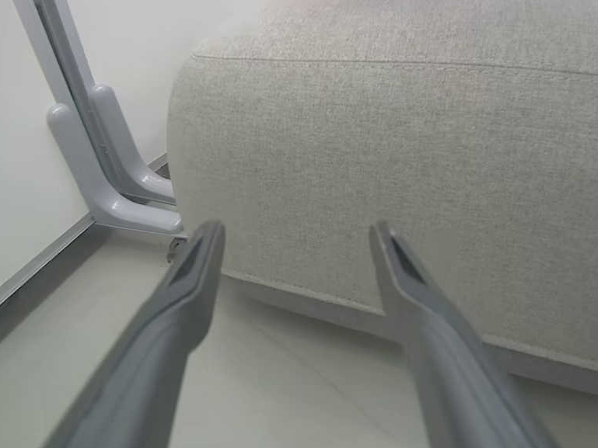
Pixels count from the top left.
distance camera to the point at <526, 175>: 22.6 centimeters.
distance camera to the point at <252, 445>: 38.5 centimeters.
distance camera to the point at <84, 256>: 61.4 centimeters.
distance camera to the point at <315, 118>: 26.6 centimeters.
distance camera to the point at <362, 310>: 35.4 centimeters.
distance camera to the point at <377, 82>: 24.7 centimeters.
